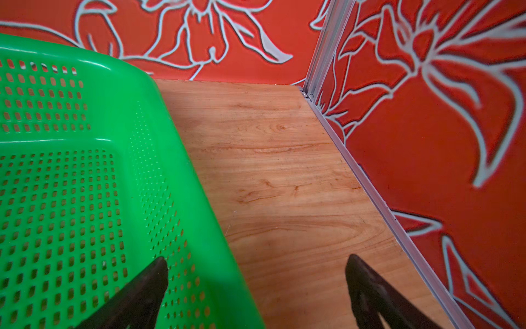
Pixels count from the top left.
**Question:** Relative to my fingertips, how far to the side is the green perforated basket near (105, 204)? Round it.
**Answer:** The horizontal offset in the image from the tool tip to the green perforated basket near (105, 204) is 0.16 metres left.

**Question:** Distance from the jaw tips to the green perforated basket near (105, 204) along the approach axis? Round it.
**Answer:** The approach depth from the fingertips to the green perforated basket near (105, 204) is about 0.09 metres.

